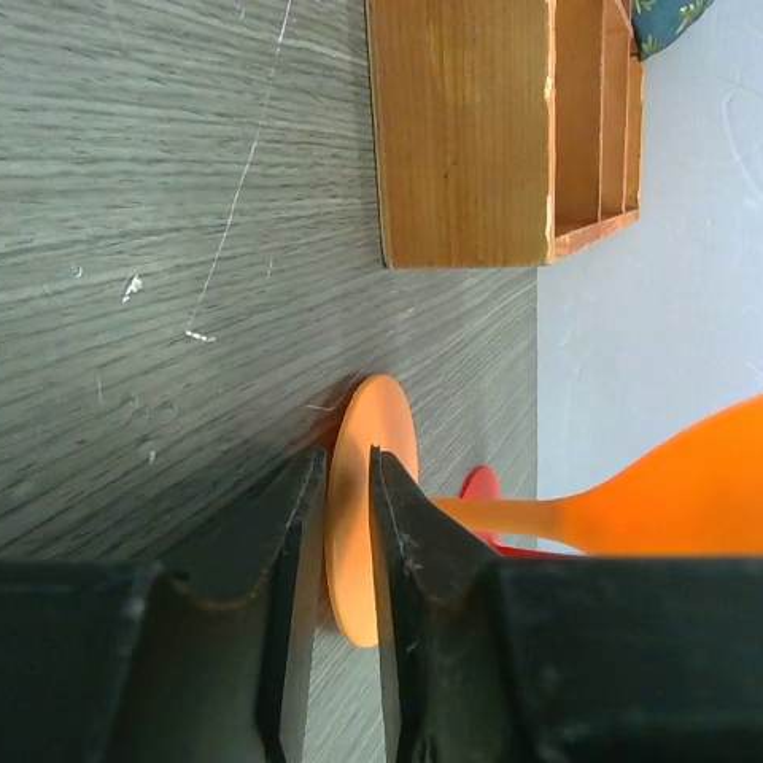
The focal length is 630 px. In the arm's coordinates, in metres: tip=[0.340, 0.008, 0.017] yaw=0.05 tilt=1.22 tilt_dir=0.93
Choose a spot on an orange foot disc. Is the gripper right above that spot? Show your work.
Orange foot disc: pixel (377, 420)
Spot straight below the gripper: (343, 463)
Error right in the picture ≈ 0.026 m
Error up in the picture ≈ 0.008 m
Picture right, in the arm's axes = (cos(yaw), sin(yaw)) = (cos(0.05), sin(0.05)) = (0.999, 0.050)
Picture up, in the arm's axes = (-sin(yaw), cos(yaw)) = (-0.050, 0.999)
Move = error right * picture right + error up * picture up = 0.026 * (0.999, 0.050) + 0.008 * (-0.050, 0.999) = (0.026, 0.009) m
New position = tip + move = (0.340, 0.008) + (0.026, 0.009) = (0.366, 0.017) m
Distance to move = sqrt(0.026^2 + 0.009^2) = 0.028 m
Lined up (within 0.02 m)? 0.028 >= 0.02, so no
